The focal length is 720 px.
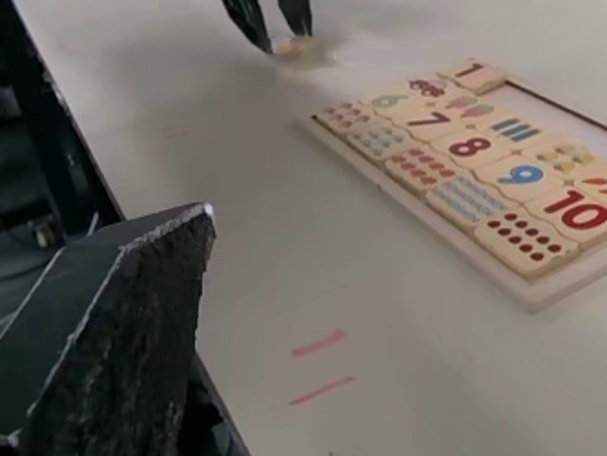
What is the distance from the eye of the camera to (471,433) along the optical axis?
0.212m

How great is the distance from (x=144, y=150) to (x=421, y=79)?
0.164m

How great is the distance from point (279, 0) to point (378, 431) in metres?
0.364

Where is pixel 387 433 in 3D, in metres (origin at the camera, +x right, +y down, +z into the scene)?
(0.026, 0.062, 0.217)

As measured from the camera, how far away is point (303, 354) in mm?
251

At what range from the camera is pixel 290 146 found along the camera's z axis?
382 millimetres

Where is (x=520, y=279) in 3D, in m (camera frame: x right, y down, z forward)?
(0.082, 0.020, 0.262)

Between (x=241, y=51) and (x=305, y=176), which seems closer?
(x=305, y=176)

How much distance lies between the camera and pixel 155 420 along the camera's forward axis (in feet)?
0.273

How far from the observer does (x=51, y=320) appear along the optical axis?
70 millimetres

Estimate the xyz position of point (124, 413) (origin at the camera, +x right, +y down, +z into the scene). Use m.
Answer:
(-0.018, 0.018, 0.075)

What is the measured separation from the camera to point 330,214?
0.322 metres

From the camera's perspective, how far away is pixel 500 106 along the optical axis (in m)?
0.383

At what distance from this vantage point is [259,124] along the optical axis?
16.06 inches

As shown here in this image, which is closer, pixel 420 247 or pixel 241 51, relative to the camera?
pixel 420 247

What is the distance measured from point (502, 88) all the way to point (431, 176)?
0.112 m

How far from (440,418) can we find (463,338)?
0.036 meters

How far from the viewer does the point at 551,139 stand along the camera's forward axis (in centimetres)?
33.9

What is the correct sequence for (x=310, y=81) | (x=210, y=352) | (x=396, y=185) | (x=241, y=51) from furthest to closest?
(x=241, y=51) → (x=310, y=81) → (x=396, y=185) → (x=210, y=352)

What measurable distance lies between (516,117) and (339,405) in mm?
201

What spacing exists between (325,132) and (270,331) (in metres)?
0.152

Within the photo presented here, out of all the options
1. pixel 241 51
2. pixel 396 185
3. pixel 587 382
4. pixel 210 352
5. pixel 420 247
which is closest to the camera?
pixel 587 382

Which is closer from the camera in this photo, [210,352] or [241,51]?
[210,352]
